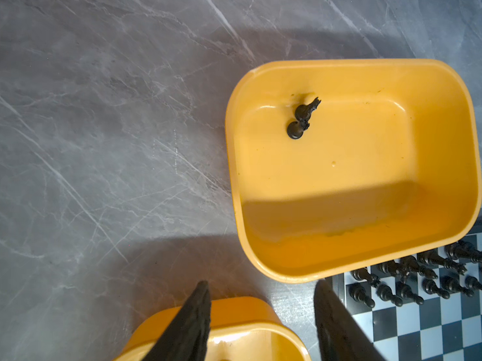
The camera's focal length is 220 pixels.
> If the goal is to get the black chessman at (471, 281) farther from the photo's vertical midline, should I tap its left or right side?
left
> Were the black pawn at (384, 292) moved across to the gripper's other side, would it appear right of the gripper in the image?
no
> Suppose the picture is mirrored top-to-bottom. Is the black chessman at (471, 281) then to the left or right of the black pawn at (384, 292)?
right
